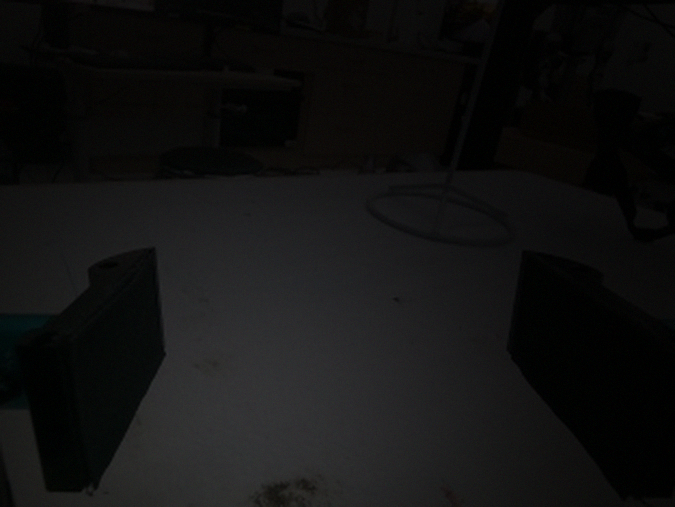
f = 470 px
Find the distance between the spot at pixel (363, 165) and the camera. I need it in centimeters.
I'd say 305.3 cm.

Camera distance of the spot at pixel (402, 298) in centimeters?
About 30.3 cm from the camera.

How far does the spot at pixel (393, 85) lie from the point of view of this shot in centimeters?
Somewhere near 294.7 cm.

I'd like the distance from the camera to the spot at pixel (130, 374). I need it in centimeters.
Looks like 7.9 cm.

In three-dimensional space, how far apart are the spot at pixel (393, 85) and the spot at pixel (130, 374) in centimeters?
It's about 308.2 cm.

